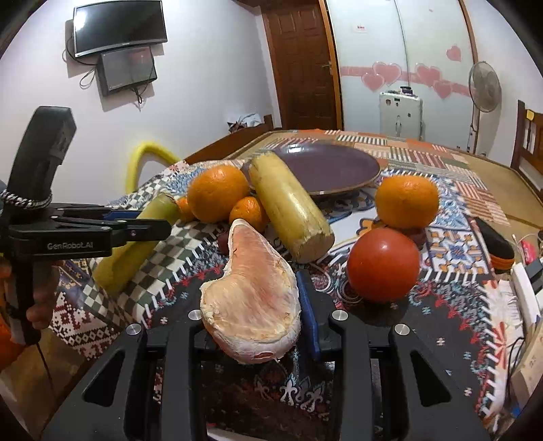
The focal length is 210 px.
> What's the depth to the spot at (x=248, y=79)?
Roughly 6.7 ft
> How much distance separates the camera from the spot at (x=285, y=85)?
Roughly 7.8 ft
> checking depth order, the spot at (x=291, y=212) or the spot at (x=351, y=127) nearer the camera?
The spot at (x=291, y=212)
